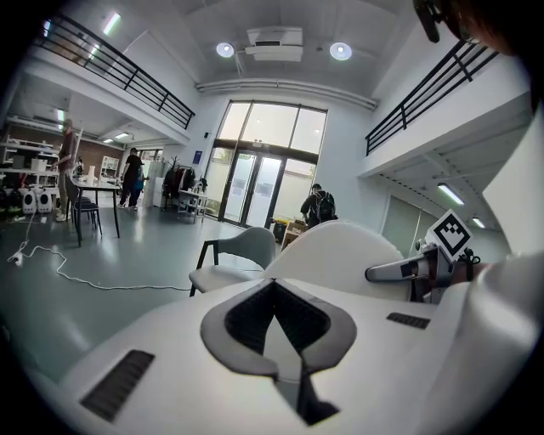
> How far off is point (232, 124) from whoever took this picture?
388 cm
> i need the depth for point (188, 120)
360 cm
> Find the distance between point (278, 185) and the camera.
372 cm
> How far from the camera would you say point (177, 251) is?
161 cm
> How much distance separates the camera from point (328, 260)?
23 cm
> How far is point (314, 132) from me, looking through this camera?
347 cm
